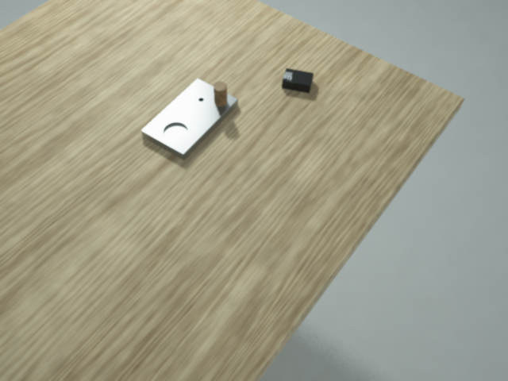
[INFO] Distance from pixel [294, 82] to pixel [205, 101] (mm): 166
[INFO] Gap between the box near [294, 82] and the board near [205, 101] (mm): 91
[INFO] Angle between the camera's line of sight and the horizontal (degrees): 54
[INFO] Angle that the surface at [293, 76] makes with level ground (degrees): 0
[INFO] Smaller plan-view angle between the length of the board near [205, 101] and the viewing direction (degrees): 32
